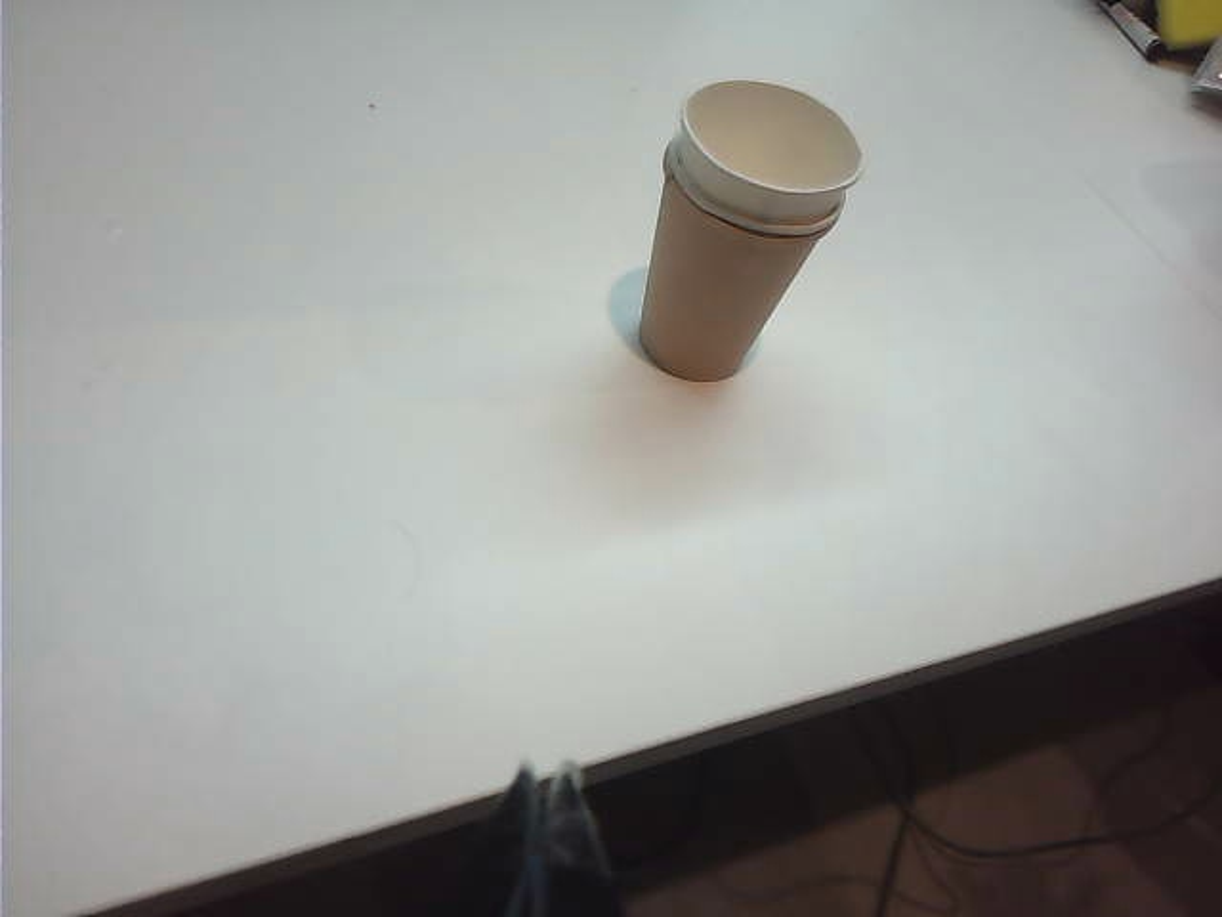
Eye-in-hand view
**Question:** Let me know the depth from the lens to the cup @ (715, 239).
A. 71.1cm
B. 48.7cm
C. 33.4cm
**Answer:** C.

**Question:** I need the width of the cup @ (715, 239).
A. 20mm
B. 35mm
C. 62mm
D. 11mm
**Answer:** C.

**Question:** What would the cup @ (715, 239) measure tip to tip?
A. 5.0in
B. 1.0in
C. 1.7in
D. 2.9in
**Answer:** A.

